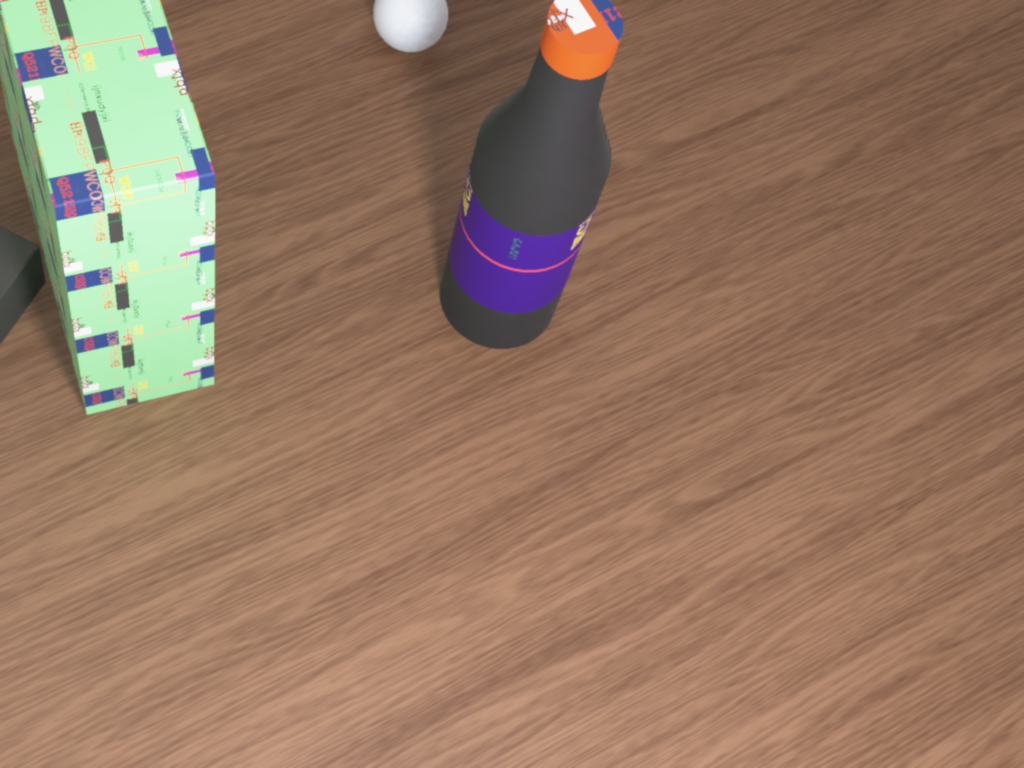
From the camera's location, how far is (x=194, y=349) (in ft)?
2.620

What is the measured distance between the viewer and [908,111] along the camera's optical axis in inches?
38.42

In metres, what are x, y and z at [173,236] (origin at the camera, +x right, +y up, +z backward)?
(-0.136, 0.059, -0.699)

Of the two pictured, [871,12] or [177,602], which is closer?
[177,602]

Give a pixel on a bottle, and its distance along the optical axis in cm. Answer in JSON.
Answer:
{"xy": [533, 184], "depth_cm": 74.0}

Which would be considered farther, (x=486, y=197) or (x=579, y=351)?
(x=579, y=351)

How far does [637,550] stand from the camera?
839 millimetres

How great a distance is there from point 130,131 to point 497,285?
209 millimetres

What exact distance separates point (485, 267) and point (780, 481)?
0.188 meters

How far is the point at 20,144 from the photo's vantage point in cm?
80.5

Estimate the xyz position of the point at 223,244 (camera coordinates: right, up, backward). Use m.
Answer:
(-0.145, 0.070, -0.873)

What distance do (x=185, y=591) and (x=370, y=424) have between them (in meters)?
0.121

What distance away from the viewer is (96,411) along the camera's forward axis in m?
0.823

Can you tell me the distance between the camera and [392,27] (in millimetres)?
911

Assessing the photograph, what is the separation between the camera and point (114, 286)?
72.0 centimetres

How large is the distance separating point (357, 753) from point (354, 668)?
3.9 cm

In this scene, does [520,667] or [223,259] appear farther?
[223,259]

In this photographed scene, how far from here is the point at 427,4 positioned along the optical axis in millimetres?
909
